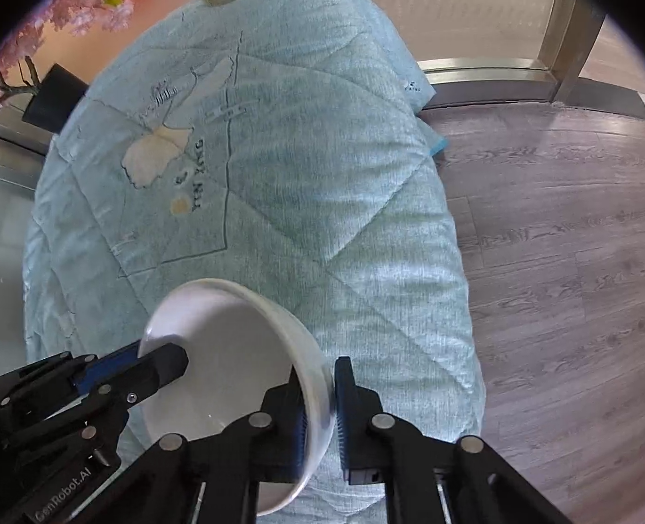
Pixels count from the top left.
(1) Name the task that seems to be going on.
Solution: Handling a white bowl with a gripper
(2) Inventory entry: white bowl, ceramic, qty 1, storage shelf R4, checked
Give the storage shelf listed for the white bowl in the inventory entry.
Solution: Shelf R4
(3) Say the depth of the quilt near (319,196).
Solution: 15.2 centimeters
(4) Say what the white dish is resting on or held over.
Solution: The white dish is over the light blue-green quilted cloth.
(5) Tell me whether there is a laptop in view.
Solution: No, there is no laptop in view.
